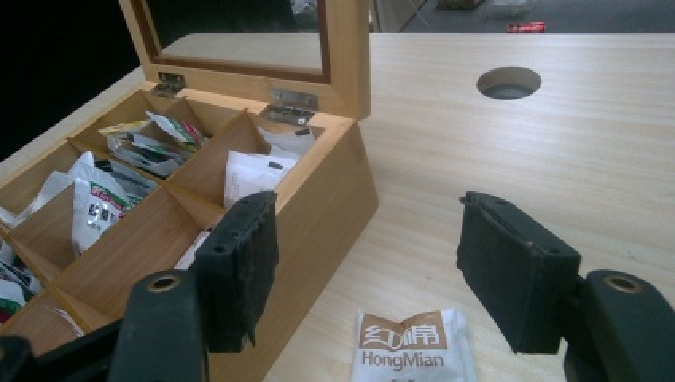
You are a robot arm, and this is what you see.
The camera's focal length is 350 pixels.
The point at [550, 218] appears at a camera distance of 8 inches.
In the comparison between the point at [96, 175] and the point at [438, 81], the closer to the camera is the point at [96, 175].
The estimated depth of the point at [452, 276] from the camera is 8 inches.
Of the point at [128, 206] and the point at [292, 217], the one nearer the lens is the point at [292, 217].
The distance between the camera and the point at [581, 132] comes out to 9 inches.
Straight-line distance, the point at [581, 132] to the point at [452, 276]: 6 inches.
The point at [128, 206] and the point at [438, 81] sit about 11 inches from each other.
